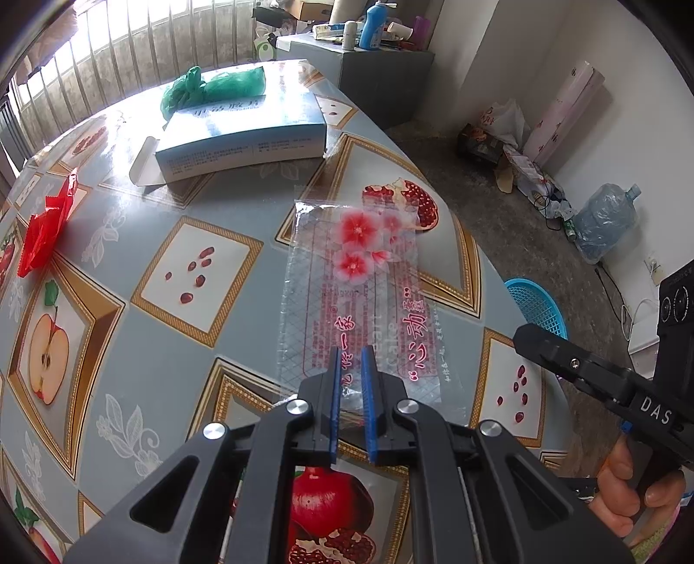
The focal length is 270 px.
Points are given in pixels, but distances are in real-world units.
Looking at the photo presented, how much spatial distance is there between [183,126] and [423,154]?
3.370 ft

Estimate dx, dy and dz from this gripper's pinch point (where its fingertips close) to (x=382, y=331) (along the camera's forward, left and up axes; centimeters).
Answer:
(0.9, -1.9, 1.4)

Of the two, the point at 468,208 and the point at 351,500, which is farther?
the point at 468,208

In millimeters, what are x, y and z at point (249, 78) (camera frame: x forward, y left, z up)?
(172, 88, 194)

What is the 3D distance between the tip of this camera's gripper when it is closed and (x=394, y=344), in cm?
2.7

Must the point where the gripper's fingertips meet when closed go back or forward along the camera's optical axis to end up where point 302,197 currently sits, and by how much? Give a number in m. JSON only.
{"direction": "forward", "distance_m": 0.041}

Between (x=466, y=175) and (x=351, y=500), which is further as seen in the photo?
(x=466, y=175)

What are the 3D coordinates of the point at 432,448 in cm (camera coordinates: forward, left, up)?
(6.0, -2.3, -4.2)

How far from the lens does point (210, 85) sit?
16.3cm

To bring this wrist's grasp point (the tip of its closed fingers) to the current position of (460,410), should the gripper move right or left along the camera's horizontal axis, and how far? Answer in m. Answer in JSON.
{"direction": "right", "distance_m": 0.063}

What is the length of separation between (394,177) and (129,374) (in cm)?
22.6

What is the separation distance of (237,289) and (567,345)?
0.599ft

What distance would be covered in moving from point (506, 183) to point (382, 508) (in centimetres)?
125.8

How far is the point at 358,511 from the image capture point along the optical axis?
99 millimetres

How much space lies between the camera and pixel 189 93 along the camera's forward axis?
161 mm

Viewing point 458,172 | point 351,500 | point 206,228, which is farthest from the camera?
point 458,172

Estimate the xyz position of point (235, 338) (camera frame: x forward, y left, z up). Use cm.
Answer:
(12.8, 5.7, -2.4)

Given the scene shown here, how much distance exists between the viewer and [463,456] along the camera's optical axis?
0.063 metres

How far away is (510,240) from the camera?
2.768ft

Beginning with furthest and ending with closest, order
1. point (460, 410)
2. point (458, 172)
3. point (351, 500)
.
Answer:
point (458, 172) > point (460, 410) > point (351, 500)

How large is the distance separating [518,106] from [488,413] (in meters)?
1.488

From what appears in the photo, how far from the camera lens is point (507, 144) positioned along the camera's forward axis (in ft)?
3.208

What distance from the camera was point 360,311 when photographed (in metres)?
0.142

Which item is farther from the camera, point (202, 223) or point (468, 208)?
point (468, 208)

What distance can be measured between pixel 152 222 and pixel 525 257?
41.29 inches

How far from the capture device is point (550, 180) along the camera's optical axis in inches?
39.37

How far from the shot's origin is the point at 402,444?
0.067 meters
